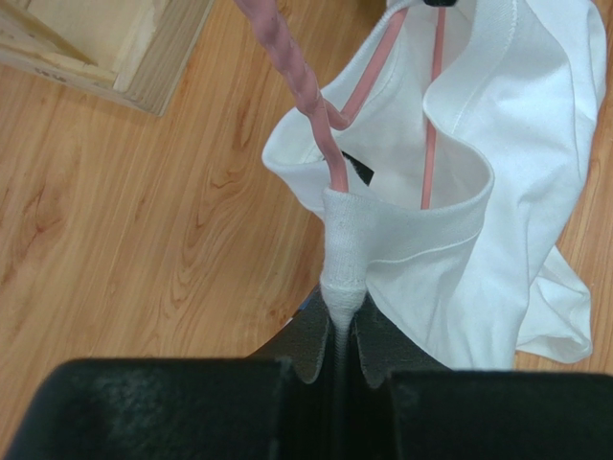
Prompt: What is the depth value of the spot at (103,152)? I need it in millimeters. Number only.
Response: 446

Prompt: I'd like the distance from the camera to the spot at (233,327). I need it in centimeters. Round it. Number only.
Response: 37

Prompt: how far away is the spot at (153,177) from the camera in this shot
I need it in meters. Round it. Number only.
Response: 0.42

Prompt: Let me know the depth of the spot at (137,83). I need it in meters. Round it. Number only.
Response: 0.39

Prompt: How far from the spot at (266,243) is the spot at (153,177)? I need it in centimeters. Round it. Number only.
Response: 14

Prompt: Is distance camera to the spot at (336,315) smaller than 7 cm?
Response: no

